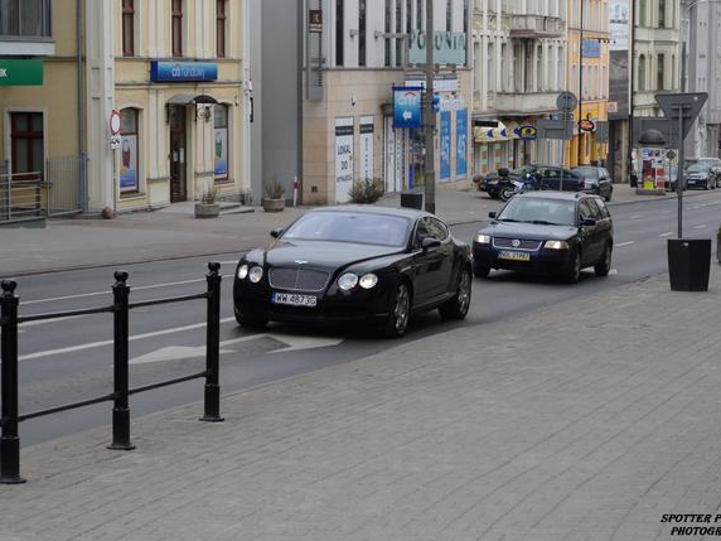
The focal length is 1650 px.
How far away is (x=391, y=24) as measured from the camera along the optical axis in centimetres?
6170

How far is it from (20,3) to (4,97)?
5.58 metres

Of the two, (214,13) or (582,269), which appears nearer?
(582,269)

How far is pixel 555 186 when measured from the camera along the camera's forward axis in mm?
62254

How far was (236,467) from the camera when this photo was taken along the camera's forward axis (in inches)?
389

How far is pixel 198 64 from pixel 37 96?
5903 millimetres

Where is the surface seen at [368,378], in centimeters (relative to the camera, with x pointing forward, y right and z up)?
(1423, 7, -93)

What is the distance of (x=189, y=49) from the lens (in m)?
47.5

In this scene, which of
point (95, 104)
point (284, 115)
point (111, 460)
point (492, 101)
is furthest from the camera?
point (492, 101)

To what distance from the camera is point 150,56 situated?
45.0 m

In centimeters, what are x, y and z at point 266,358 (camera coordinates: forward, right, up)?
(1631, -93, -87)

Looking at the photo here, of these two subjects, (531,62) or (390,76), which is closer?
(390,76)

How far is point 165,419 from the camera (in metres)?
11.7

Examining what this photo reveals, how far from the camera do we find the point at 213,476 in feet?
31.5

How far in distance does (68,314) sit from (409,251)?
9.21 meters

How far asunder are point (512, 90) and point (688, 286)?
53.5 meters

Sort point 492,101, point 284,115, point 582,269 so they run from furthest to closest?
1. point 492,101
2. point 284,115
3. point 582,269

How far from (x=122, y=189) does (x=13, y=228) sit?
6.60 m

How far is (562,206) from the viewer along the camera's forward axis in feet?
91.5

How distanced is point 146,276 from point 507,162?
5255 cm

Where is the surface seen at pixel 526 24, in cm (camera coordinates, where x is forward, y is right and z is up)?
(7717, 774, 1148)

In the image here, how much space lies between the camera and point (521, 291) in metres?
25.3

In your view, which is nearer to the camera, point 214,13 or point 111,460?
point 111,460
